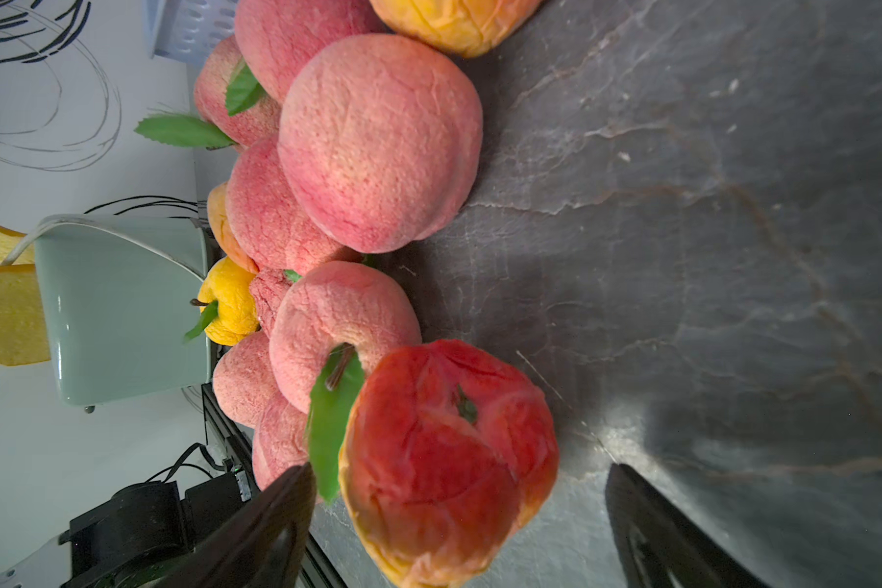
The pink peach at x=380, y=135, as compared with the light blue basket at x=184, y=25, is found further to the right in the image.
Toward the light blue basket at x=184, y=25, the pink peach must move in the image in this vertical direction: up.
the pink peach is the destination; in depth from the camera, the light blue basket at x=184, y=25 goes closer
